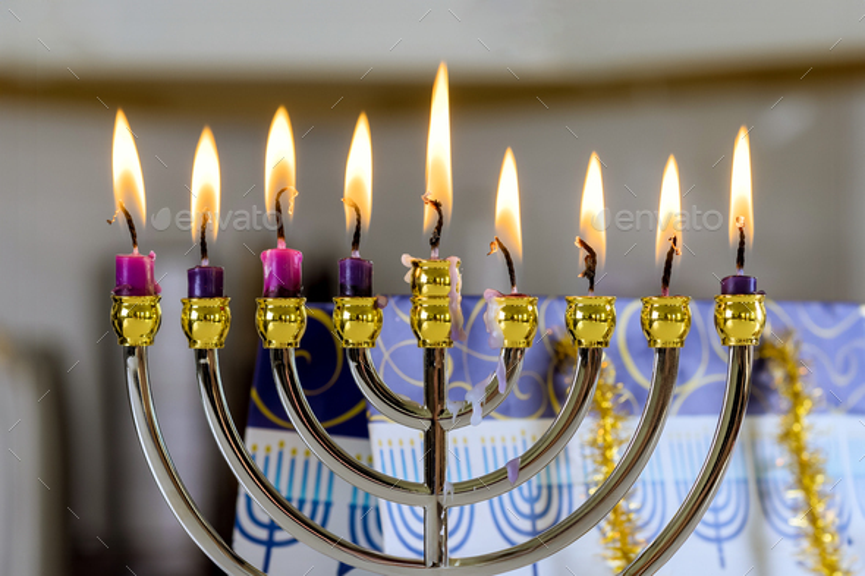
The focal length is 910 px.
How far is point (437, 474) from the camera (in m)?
0.281
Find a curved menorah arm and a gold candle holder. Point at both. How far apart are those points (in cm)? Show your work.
Curved menorah arm: pixel (604, 490), depth ≈ 27.7 cm
Gold candle holder: pixel (431, 302), depth ≈ 25.9 cm
Offset in the image plane ≈ 7.8 cm
Depth offset = 27.7 − 25.9 = 1.8 cm
Distance = √(offset in the image plane² + depth offset²) = √(7.8² + 1.8²) = 8.0 cm
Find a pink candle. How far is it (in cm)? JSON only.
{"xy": [282, 271], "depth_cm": 26.4}
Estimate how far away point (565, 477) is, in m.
0.366
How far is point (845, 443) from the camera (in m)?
0.381
